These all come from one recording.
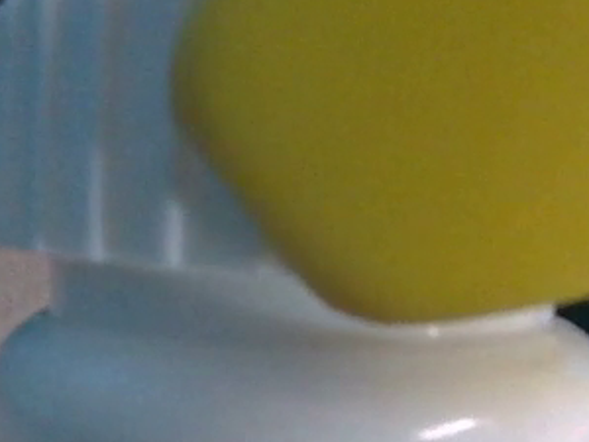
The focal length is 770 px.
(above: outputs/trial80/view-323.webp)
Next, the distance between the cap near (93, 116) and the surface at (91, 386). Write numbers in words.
seventeen millimetres
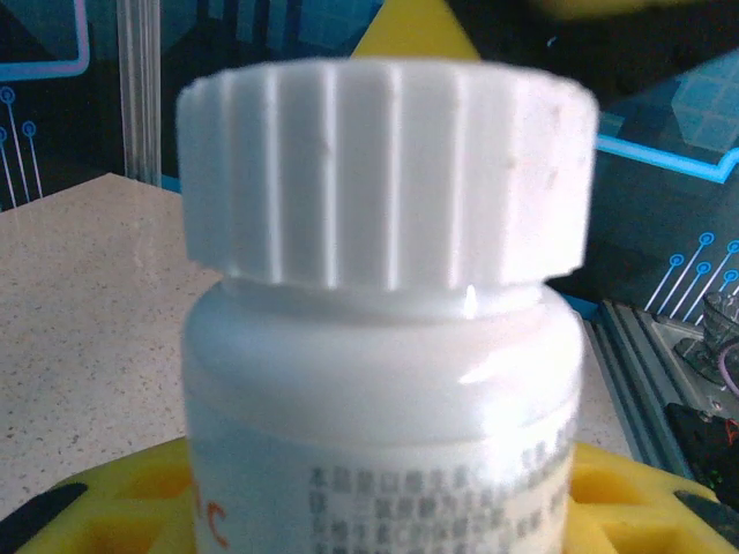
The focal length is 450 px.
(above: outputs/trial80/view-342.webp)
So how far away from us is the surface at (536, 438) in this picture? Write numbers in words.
forty-nine millimetres
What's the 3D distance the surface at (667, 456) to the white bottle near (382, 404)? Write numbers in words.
four hundred eighty-three millimetres
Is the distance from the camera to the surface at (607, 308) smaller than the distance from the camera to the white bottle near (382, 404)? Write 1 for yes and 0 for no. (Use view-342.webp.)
0
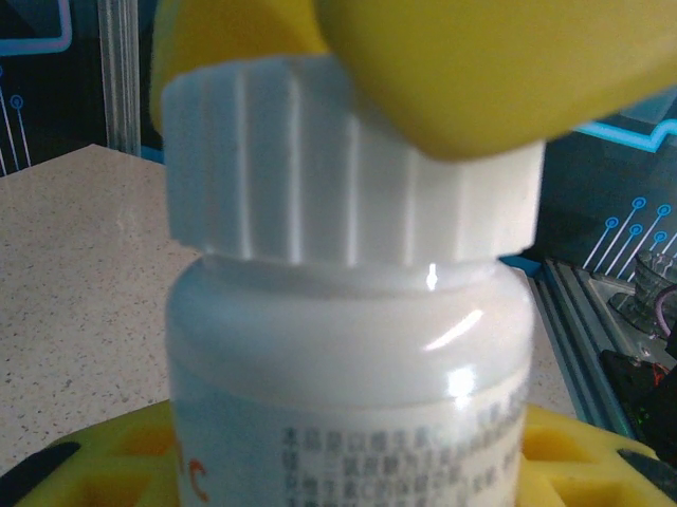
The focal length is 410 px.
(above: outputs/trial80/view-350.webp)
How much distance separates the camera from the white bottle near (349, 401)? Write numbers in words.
forty-six millimetres
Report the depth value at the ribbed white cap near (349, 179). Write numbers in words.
forty-five millimetres
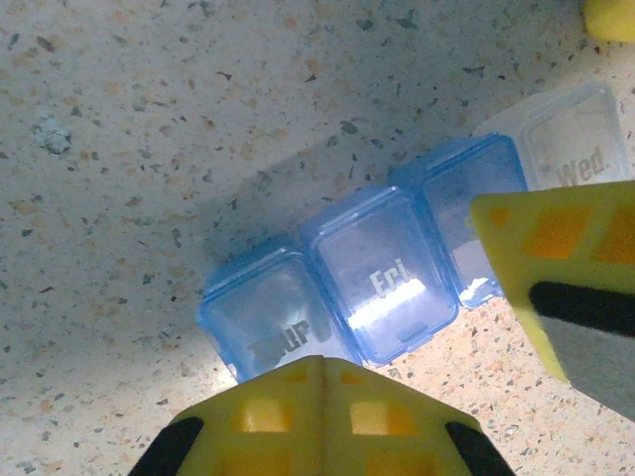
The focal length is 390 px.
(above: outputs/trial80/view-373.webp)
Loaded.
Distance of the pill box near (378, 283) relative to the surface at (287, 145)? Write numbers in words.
forty-three millimetres
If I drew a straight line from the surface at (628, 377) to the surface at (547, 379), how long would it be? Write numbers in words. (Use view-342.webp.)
five hundred fifty-four millimetres
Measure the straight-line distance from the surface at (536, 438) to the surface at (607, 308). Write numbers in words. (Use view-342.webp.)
six hundred sixty-one millimetres
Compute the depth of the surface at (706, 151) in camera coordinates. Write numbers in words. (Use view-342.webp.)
five hundred forty-one millimetres
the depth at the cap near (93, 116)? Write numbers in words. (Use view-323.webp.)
forty-seven millimetres
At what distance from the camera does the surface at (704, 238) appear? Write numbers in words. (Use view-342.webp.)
five hundred eighty-one millimetres
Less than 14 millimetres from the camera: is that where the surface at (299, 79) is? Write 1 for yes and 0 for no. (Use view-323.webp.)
0
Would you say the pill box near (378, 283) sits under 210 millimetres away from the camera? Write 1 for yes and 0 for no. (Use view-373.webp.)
1
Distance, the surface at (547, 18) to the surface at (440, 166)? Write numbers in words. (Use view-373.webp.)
sixty millimetres
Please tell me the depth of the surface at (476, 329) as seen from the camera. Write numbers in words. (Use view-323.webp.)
forty-nine millimetres
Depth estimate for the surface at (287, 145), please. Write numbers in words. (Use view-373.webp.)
one hundred three millimetres
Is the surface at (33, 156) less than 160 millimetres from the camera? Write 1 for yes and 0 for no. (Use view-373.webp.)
1
